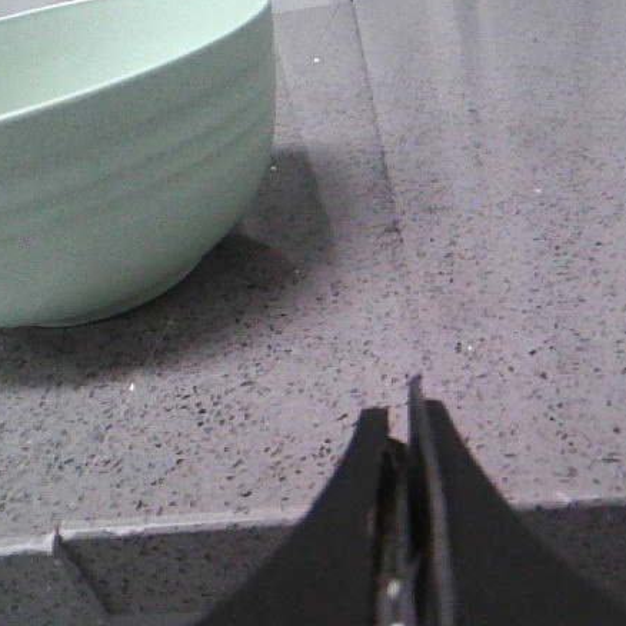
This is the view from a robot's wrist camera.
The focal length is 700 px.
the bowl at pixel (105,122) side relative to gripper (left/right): left
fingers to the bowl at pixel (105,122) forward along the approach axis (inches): 4
